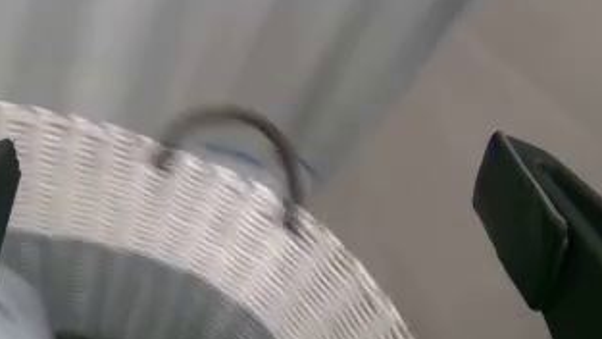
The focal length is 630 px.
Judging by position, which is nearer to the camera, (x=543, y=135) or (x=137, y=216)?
(x=137, y=216)

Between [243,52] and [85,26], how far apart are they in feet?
1.103

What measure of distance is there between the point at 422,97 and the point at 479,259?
1.024ft

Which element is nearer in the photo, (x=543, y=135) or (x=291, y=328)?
(x=291, y=328)

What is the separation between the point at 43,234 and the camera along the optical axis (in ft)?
2.068

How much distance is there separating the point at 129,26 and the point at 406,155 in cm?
56.4

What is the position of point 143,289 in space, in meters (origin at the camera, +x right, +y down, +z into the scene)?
(-0.178, 0.135, 0.678)

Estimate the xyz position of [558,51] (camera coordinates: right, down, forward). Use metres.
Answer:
(0.376, -0.175, 0.991)

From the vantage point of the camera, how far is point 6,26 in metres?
1.042

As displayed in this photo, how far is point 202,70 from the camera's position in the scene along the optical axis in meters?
1.282

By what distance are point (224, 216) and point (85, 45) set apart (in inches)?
27.17

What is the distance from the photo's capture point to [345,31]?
1387mm

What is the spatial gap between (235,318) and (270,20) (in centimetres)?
77.3

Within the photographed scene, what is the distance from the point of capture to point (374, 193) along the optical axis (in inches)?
48.18

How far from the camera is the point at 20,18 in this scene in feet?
3.421

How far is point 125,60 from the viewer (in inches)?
45.95

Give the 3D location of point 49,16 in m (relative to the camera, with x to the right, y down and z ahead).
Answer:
(-0.457, -0.279, 1.073)

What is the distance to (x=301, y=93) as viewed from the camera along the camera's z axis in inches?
57.36

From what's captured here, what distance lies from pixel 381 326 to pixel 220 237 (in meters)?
0.184

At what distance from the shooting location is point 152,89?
1.252 meters

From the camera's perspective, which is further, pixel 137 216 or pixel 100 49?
pixel 100 49
